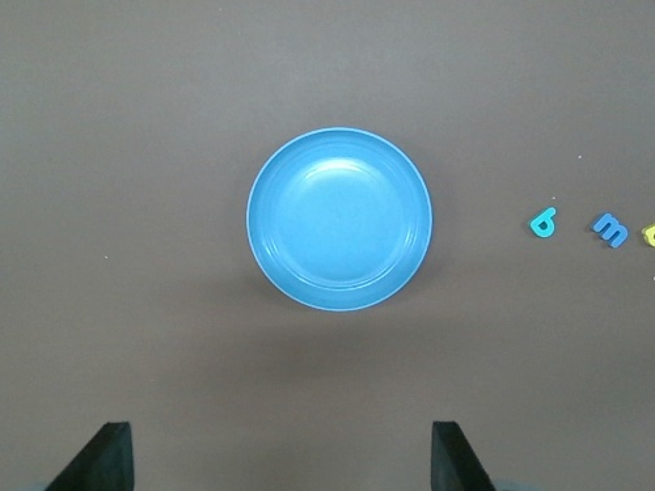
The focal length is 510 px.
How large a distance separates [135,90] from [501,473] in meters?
0.616

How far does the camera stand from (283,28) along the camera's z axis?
53.1cm

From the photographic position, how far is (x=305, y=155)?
54.4 centimetres

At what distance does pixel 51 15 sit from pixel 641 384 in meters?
0.780

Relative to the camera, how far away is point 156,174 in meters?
0.561

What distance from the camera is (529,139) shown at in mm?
548

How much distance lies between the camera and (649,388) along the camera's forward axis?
0.597 m

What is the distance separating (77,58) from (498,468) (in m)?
0.677

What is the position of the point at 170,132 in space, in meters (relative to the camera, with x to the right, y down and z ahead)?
(-0.172, -0.124, 0.552)

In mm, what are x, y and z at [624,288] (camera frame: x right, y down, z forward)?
(334, 49, 576)

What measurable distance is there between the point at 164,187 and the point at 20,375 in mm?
297

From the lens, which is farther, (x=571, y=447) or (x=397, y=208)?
(x=571, y=447)

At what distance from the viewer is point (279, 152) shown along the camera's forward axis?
53.1 cm

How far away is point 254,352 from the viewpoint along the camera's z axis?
1.955 ft

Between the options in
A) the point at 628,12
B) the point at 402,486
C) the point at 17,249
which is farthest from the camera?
the point at 402,486

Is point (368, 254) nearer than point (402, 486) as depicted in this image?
Yes

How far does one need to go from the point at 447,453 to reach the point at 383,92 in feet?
1.524

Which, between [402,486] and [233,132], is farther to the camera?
[402,486]

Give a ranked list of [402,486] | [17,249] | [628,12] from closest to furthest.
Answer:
[628,12] < [17,249] < [402,486]

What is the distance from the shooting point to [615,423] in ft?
1.984

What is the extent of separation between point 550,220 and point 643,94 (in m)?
0.161

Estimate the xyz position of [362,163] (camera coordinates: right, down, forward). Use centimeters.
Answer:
(3.7, -8.9, 54.8)

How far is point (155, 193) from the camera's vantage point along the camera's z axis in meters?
0.564
